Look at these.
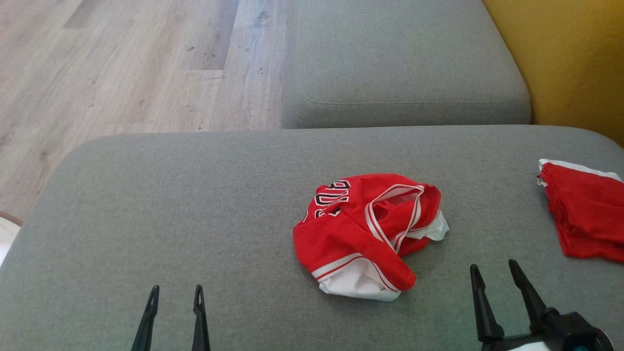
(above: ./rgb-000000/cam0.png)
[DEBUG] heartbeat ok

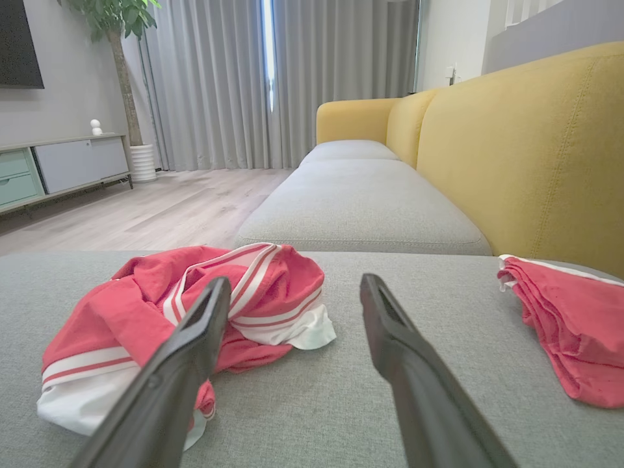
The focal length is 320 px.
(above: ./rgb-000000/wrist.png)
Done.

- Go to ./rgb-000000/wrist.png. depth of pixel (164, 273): 258mm
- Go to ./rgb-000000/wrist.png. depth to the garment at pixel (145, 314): 212mm
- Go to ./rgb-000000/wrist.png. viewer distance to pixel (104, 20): 2788mm
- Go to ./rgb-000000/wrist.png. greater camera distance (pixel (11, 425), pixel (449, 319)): Pixel (449, 319)
